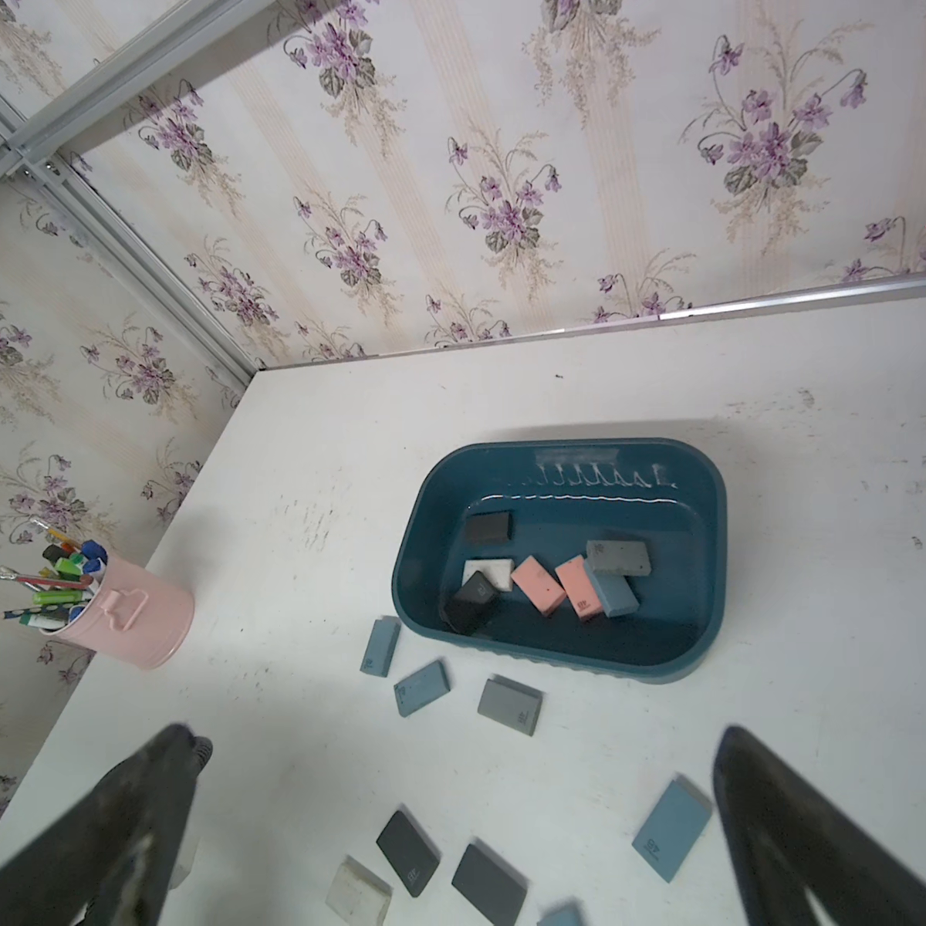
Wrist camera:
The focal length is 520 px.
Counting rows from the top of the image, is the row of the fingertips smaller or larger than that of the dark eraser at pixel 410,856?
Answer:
The row number is smaller for the fingertips.
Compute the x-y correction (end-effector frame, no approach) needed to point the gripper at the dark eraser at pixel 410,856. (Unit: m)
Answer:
0.03 m to the left and 0.31 m down should do it.
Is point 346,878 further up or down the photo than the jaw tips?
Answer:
In the photo, point 346,878 appears further down.
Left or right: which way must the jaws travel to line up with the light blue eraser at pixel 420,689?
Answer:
Confirmed: left.
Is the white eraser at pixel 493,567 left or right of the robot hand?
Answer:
Right, I think.
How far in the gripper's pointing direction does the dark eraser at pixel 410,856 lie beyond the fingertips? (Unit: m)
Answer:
Roughly 0.15 m ahead of the tips.
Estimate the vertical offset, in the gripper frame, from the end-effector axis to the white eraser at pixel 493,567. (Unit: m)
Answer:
The up/down offset of the white eraser at pixel 493,567 from the tool axis, in the gripper frame, is 0.19 m down.
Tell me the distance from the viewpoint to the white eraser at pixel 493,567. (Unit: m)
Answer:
Maybe 0.45 m.
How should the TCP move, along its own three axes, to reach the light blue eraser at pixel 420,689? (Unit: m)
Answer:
The fingertips will meet the light blue eraser at pixel 420,689 after a gripper-frame move of 0.02 m to the left, 0.26 m down and 0.24 m forward.
